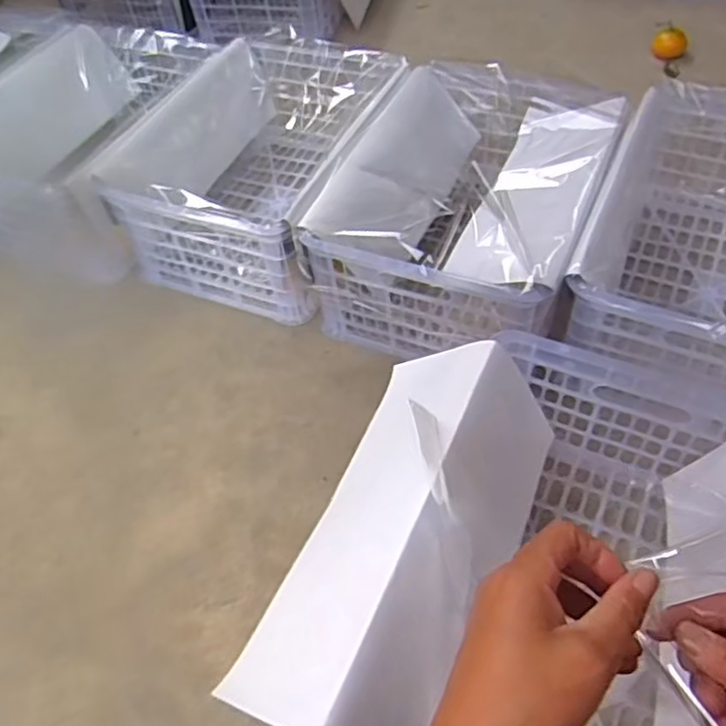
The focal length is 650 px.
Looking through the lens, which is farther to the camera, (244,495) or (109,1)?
(109,1)

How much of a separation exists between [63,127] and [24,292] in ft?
1.03

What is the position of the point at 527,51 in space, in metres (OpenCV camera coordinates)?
(0.332, -0.630, 1.310)

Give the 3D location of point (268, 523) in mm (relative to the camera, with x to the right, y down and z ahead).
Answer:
(-108, 183, 742)

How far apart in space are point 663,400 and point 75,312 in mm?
804

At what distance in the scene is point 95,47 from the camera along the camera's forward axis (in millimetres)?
1156

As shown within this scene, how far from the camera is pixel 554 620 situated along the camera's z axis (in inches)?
11.45

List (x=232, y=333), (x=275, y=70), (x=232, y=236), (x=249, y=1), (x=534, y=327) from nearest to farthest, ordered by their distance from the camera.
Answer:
(x=534, y=327) → (x=232, y=236) → (x=232, y=333) → (x=275, y=70) → (x=249, y=1)

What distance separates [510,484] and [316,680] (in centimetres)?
27.4

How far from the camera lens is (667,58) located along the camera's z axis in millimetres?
1269

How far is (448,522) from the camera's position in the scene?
0.53m

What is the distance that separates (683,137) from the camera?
2.990 ft

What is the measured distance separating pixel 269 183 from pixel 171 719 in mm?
796

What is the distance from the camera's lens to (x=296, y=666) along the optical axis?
500mm

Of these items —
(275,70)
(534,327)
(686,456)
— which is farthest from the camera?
(275,70)

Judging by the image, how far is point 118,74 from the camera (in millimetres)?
1173

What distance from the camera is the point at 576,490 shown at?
0.70 meters

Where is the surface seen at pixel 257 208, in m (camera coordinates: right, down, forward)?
(-0.171, -0.253, 1.058)

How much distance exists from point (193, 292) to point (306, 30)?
0.76 metres

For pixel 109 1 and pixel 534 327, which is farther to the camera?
pixel 109 1

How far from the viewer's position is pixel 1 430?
866 millimetres

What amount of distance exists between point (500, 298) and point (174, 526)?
44.7 cm

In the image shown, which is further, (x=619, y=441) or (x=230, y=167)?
(x=230, y=167)
